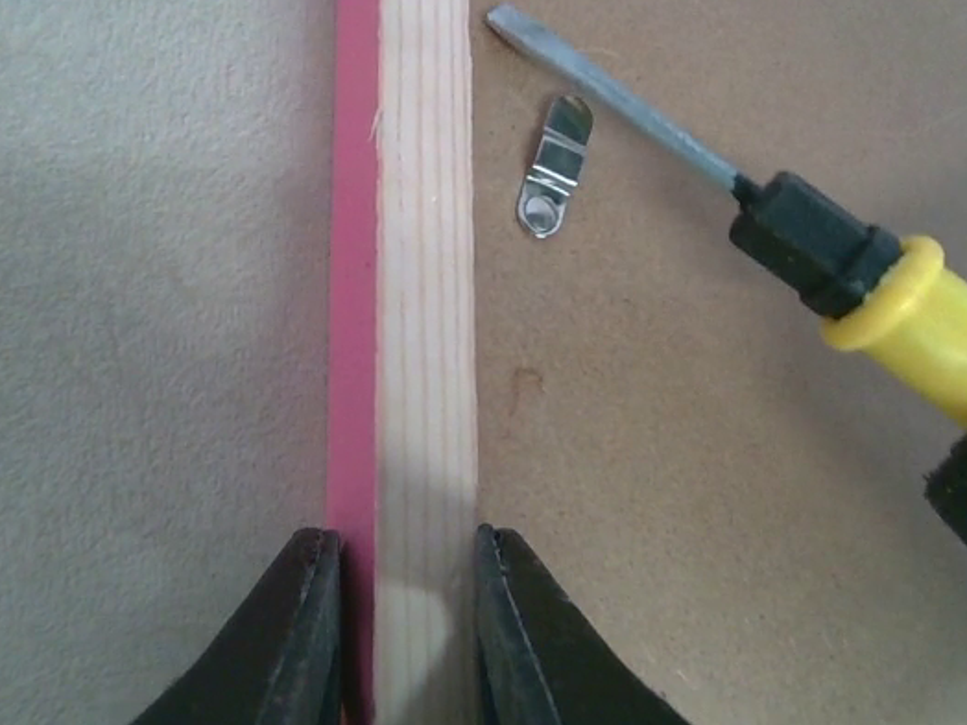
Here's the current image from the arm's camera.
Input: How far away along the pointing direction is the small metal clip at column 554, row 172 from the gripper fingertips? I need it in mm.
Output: 42
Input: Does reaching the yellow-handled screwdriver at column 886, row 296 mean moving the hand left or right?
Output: right
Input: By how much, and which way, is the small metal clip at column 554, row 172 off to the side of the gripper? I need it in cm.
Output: right by 2
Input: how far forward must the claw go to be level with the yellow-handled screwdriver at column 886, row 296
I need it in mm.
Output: 15
